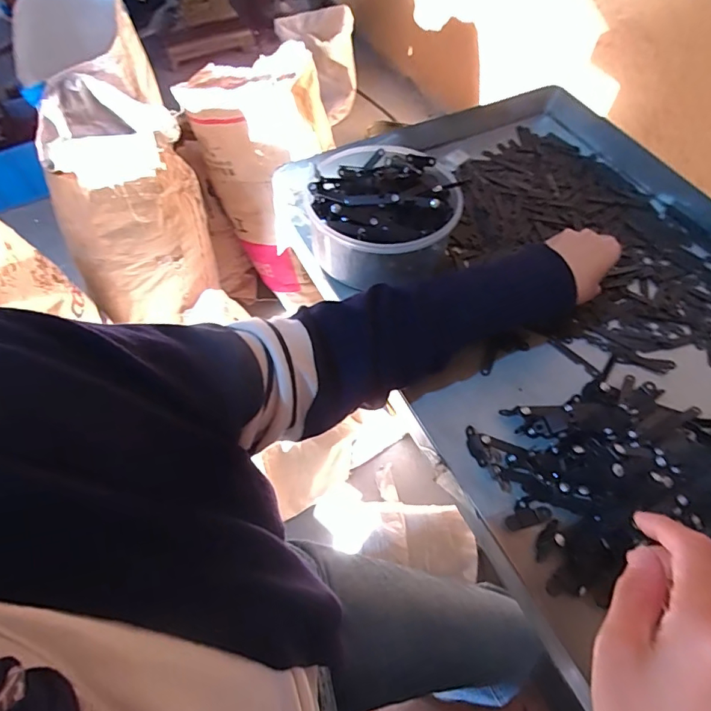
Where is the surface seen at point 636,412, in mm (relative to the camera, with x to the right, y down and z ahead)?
(218, 44, 363)

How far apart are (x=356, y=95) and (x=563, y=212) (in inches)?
78.44

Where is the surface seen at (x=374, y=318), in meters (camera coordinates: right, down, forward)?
(0.015, -0.028, 0.359)

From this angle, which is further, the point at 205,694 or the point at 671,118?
the point at 671,118

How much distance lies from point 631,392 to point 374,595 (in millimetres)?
365

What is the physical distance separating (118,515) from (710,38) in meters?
1.52

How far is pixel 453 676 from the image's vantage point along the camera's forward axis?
21.88 inches

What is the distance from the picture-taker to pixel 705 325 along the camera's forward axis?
1.462 ft

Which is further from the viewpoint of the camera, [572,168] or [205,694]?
[572,168]

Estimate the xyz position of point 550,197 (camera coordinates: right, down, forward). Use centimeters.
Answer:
(22.5, -18.2, 54.1)

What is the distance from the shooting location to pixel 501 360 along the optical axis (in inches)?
16.75

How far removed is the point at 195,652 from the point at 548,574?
0.24 m

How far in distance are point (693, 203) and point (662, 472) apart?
1.232ft

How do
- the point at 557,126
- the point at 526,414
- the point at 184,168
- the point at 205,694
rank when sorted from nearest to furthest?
the point at 205,694 < the point at 526,414 < the point at 557,126 < the point at 184,168

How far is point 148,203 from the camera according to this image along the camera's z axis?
99.8 centimetres

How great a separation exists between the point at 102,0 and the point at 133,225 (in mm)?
669

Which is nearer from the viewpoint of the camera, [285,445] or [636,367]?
[636,367]

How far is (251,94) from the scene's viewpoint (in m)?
1.09

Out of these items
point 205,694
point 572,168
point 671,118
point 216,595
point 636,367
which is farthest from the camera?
point 671,118

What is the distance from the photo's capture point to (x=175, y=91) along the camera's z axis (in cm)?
114.4

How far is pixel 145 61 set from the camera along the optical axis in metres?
1.45

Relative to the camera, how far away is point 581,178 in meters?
0.56

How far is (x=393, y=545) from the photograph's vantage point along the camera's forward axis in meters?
0.95
